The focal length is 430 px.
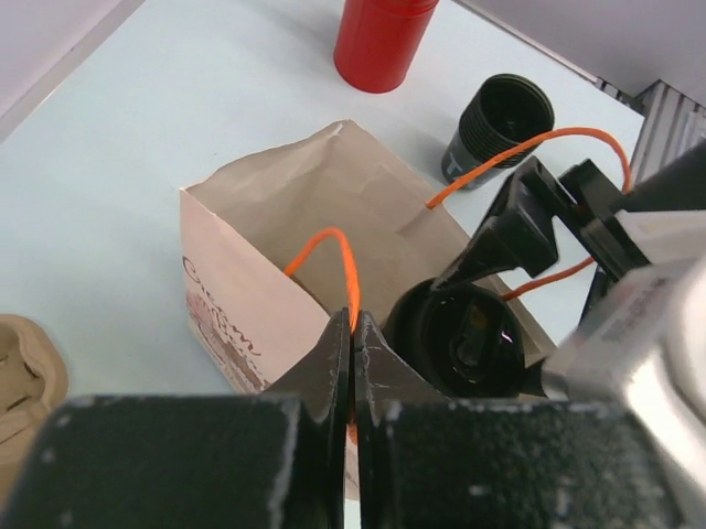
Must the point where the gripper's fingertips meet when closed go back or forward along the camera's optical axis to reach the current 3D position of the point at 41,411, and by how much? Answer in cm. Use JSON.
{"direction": "forward", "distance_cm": 21.6}

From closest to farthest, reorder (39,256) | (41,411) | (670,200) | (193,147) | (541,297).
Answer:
(670,200), (41,411), (39,256), (193,147), (541,297)

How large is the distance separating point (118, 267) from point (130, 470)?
0.494 meters

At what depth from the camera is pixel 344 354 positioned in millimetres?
103

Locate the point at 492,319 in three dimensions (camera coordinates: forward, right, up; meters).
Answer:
(0.242, 0.076, -0.029)

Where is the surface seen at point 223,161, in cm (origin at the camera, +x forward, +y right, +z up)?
(51.9, -16.1, 12.9)

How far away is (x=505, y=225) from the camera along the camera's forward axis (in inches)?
5.86

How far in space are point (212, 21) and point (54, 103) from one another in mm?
222

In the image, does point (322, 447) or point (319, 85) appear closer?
point (322, 447)

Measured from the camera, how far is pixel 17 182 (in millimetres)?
465

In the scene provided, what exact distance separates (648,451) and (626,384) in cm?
4.9

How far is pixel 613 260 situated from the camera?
13.4 cm

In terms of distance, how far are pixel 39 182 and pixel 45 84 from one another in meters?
0.130

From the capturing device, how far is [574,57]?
728 millimetres

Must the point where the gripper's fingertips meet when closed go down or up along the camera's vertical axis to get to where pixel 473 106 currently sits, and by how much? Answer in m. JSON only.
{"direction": "up", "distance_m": 0.188}

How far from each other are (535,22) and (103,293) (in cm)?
75.7

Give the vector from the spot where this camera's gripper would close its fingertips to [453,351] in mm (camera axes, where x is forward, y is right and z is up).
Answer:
(82, 54, -27)

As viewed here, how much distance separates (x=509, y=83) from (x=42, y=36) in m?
0.531

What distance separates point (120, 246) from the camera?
1.539 feet

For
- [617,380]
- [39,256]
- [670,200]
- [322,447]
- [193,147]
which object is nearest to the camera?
[322,447]

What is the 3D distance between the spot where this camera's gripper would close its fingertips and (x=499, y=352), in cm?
12.2

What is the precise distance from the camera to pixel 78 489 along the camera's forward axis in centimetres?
3.0

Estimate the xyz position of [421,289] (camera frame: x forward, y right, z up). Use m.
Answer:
(0.245, 0.037, -0.012)

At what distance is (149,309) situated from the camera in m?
0.457

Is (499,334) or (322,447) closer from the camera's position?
(322,447)

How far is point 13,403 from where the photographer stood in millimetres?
391

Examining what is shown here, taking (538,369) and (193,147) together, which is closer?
(538,369)
